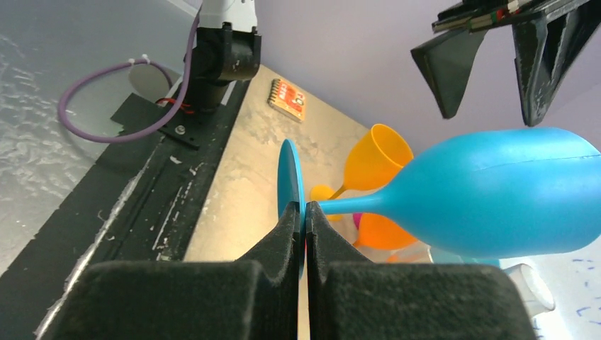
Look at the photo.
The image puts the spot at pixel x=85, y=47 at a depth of 439 millimeters.
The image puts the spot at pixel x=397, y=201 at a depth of 167 millimeters.
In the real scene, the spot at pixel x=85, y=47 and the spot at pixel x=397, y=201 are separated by 499 millimeters, point to point.
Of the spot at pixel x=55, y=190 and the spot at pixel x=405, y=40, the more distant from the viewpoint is the spot at pixel x=405, y=40.
